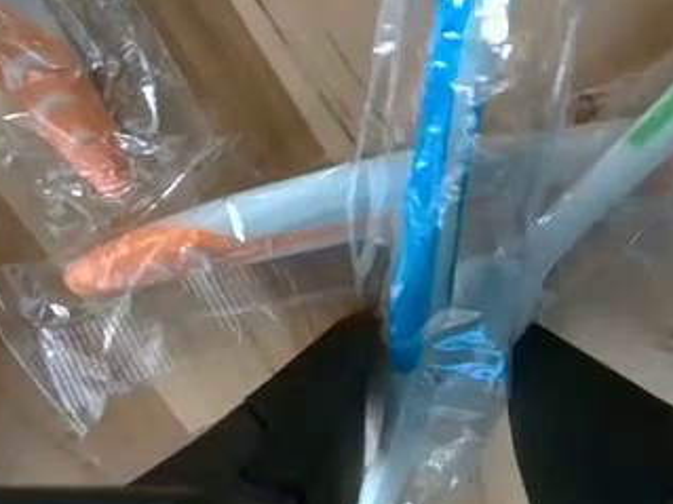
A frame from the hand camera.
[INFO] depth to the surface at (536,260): 9.5 centimetres
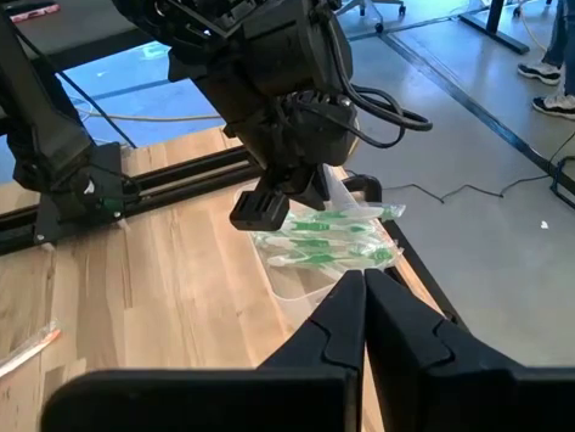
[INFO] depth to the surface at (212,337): 47.8 centimetres
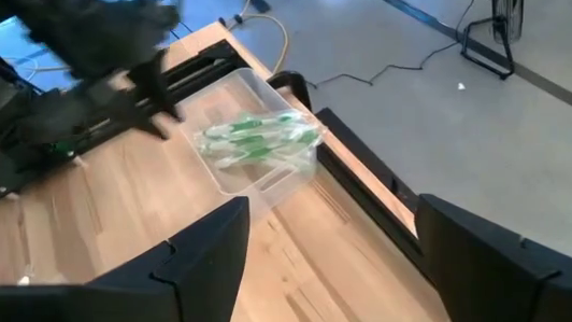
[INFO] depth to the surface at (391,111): 161.3 centimetres
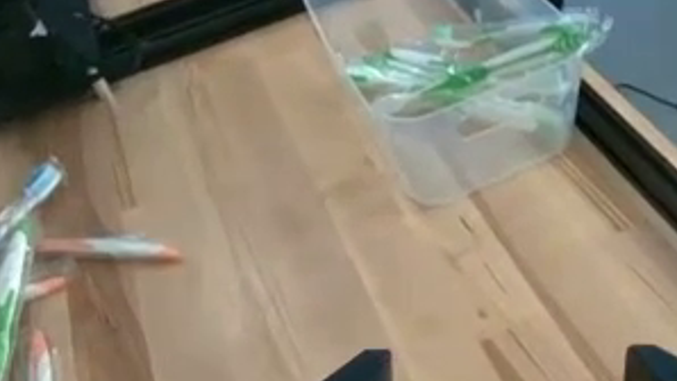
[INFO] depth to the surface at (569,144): 49.4 centimetres
